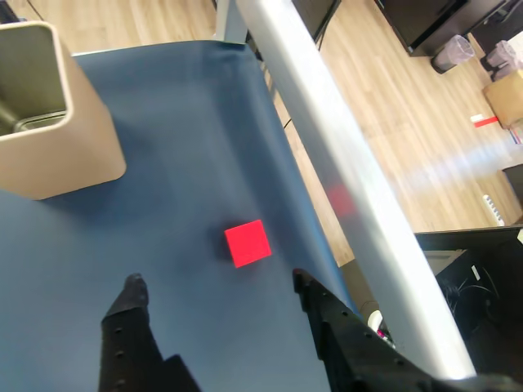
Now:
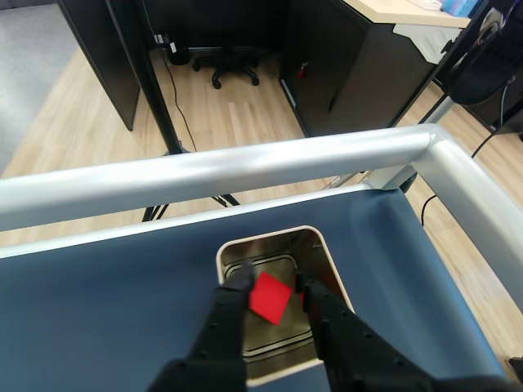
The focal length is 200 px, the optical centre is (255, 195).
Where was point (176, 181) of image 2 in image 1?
out of view
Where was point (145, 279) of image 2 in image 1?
out of view
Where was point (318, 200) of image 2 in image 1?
[145, 50]
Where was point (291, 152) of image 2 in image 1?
out of view
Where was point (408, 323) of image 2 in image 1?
[233, 174]
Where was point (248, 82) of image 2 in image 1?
out of view
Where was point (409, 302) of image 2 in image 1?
[238, 156]
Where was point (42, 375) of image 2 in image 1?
out of view
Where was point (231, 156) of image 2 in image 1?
out of view
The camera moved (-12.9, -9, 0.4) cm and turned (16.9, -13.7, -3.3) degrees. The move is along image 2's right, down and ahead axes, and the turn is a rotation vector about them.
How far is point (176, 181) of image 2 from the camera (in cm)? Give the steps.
Same point in image 1: out of view, so can't triangulate
Estimated depth ~ 17.0 cm
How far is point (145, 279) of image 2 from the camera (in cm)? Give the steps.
Same point in image 1: out of view, so can't triangulate
Estimated depth ~ 21.1 cm
